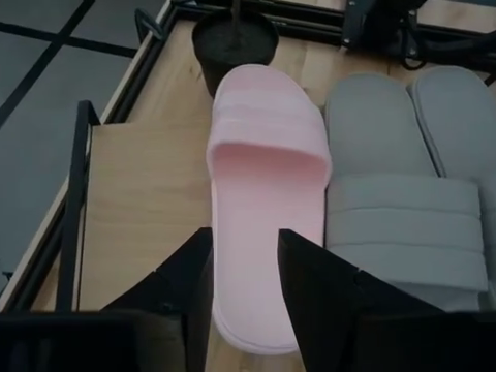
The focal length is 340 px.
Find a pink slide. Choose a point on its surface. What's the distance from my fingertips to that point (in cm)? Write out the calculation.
Where the fingertips would meet: at (247, 247), depth: about 11.0 cm
Pink slide: at (260, 164), depth: about 25.5 cm
Ahead = object depth - fingertip depth = 25.5 - 11.0 = 14.5 cm
Right of the fingertips: about 2.4 cm
Down from the fingertips: about -3.8 cm
Straight-line distance = sqrt(ahead^2 + right^2 + down^2) = sqrt(14.5^2 + 2.4^2 + (-3.8)^2) = 15.2 cm
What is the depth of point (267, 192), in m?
0.257
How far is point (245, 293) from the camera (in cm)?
22.7
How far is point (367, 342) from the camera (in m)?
0.055
